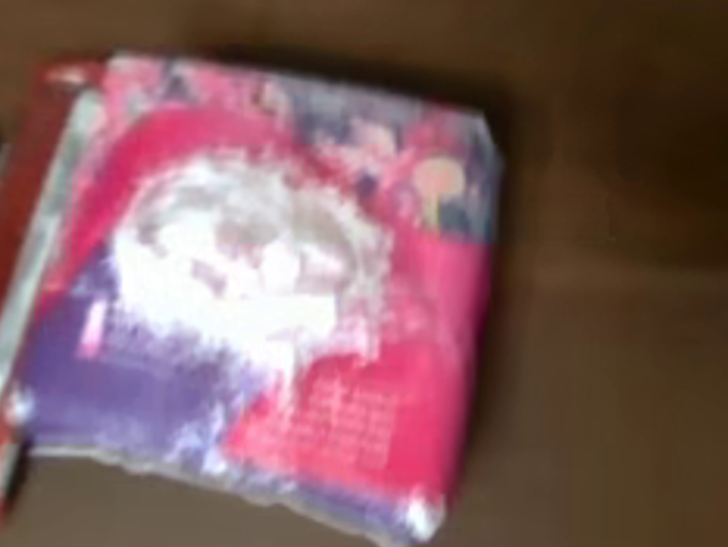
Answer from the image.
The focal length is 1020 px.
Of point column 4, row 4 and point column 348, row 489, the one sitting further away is point column 4, row 4.
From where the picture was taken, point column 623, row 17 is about fifteen inches away.
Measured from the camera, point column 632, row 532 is thirteen inches away.
